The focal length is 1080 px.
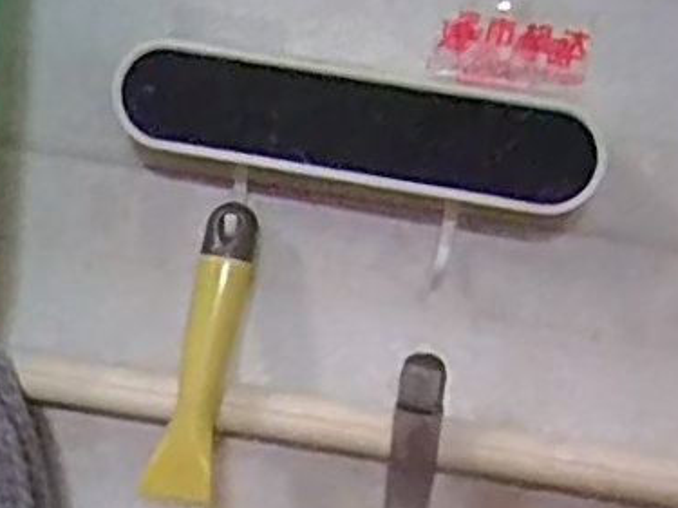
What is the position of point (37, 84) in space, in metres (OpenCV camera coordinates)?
(-0.154, -0.087, 0.544)

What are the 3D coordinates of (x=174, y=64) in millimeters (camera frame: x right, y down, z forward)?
(-76, -88, 497)

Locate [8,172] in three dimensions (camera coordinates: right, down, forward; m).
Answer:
(-0.172, -0.042, 0.555)

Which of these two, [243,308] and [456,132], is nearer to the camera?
[456,132]

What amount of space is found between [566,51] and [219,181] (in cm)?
17.9

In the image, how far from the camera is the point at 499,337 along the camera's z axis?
1.809ft

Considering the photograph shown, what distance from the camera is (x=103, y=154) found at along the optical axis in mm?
550

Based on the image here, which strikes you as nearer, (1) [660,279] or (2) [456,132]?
(2) [456,132]

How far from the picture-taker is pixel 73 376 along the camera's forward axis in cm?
54.5

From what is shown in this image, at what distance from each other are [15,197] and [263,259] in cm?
13.4

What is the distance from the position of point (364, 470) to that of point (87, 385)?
15.0 cm

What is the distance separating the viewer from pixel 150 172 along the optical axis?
1.801ft

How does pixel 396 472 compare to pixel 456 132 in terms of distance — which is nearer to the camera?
pixel 456 132

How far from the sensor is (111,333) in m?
0.556

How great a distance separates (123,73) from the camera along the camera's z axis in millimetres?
502

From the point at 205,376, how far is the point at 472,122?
0.175 m

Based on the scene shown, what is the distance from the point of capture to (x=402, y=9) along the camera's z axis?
525 millimetres

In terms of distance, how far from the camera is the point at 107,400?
54.3 cm

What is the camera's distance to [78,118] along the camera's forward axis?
54.7 centimetres

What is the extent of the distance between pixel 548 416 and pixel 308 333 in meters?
0.130

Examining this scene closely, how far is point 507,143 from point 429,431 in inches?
5.64
